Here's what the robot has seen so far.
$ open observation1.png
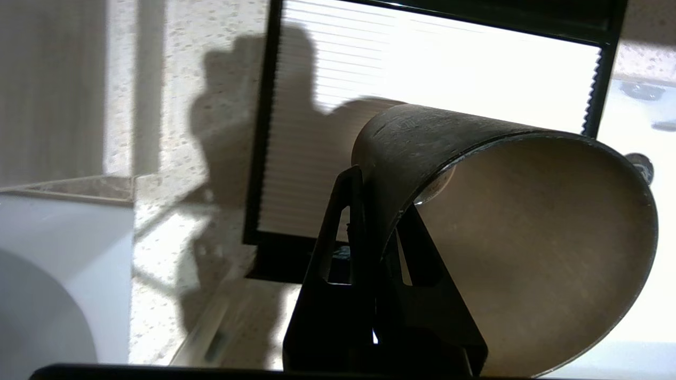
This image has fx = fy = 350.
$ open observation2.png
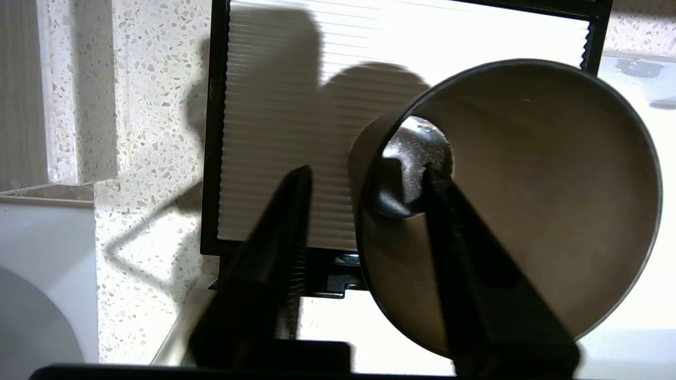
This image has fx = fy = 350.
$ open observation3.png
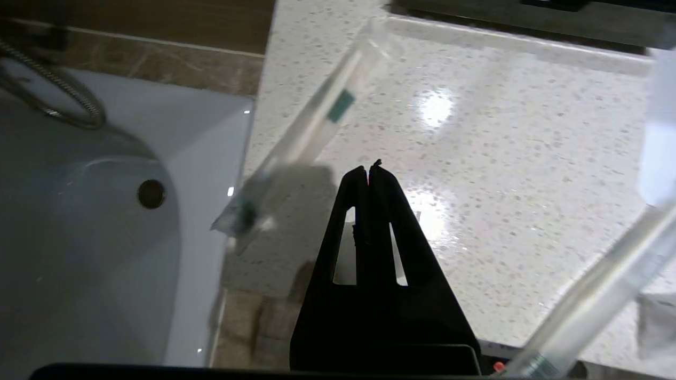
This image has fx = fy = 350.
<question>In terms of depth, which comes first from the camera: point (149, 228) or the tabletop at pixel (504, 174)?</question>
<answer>the tabletop at pixel (504, 174)</answer>
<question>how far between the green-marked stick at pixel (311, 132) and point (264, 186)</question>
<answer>58 mm</answer>
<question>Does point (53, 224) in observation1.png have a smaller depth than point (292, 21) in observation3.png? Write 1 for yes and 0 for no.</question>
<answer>0</answer>
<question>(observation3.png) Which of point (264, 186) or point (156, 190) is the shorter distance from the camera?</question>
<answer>point (264, 186)</answer>
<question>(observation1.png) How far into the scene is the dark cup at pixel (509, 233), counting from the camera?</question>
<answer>153 mm</answer>
